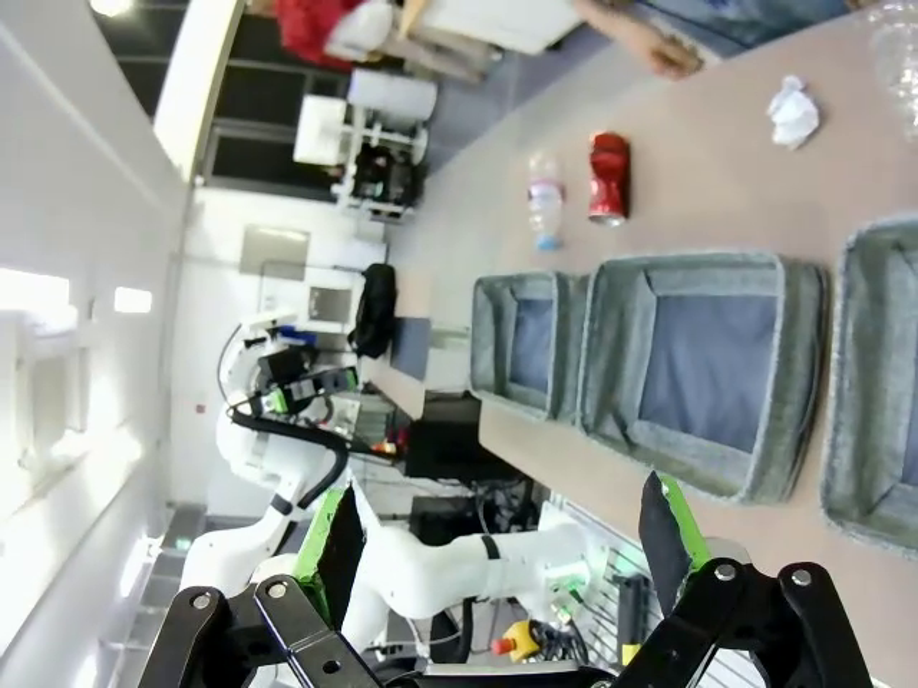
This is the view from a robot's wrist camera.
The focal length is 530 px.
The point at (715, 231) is 0.000 m above the work surface.
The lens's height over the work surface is 0.449 m.
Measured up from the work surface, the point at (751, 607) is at 0.360 m.
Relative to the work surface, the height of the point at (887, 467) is 0.016 m.
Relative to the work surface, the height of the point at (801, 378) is 0.043 m.
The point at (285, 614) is 0.444 m above the work surface.
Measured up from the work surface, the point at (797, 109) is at 0.040 m.
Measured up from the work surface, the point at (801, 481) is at 0.000 m.
